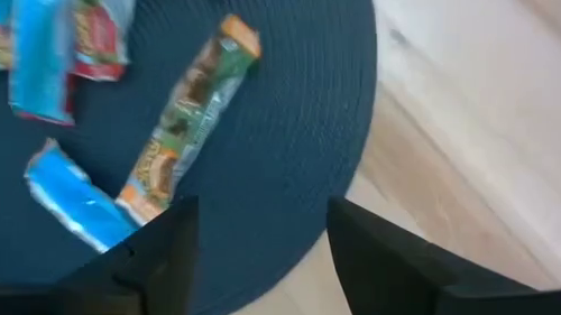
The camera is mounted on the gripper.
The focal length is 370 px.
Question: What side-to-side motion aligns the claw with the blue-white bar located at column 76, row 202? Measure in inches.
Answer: 4.3 in to the left.

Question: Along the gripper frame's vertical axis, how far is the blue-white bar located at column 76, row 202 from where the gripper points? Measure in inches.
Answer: 2.3 in down.

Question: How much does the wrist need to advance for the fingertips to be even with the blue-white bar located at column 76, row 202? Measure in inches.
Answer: Around 4.4 in.

